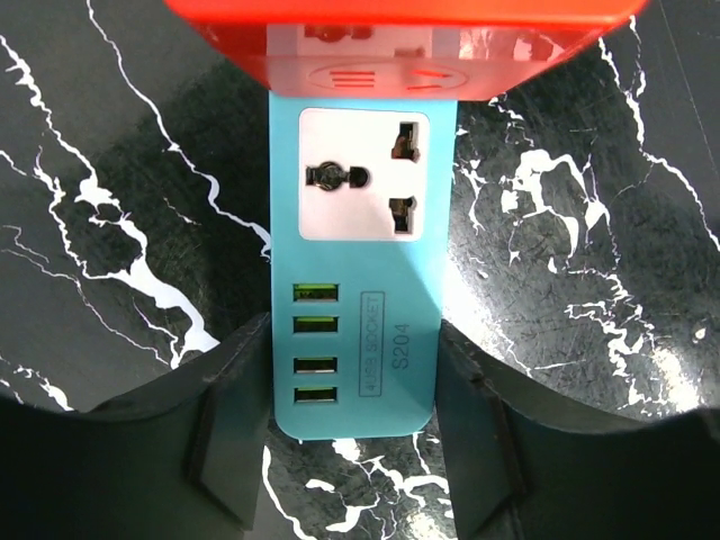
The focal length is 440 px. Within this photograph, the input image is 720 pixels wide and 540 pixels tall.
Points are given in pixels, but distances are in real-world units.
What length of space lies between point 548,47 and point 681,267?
0.496 feet

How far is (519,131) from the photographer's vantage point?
0.491 ft

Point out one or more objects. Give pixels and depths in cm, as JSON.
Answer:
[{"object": "orange cube plug", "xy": [394, 45], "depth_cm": 6.2}, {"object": "teal-blue socket", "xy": [360, 281], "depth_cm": 12.2}]

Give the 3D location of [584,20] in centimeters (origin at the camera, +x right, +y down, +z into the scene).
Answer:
(2.7, -3.1, 5.3)

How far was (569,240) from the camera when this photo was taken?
6.36 inches

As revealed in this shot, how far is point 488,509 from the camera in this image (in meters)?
0.086

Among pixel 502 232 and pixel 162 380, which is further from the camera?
pixel 502 232

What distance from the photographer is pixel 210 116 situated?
13.6cm

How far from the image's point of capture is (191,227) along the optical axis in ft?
0.468

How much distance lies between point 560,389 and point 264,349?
12.3 centimetres

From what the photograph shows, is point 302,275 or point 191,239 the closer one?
point 302,275

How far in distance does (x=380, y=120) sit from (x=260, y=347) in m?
0.067

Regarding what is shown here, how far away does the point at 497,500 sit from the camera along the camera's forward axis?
0.081 meters

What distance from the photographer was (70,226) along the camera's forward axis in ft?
0.451

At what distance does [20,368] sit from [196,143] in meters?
0.096

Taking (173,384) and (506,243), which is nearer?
(173,384)

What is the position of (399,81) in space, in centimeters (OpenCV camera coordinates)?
(0.8, -3.8, 8.7)

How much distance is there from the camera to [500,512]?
0.080 metres
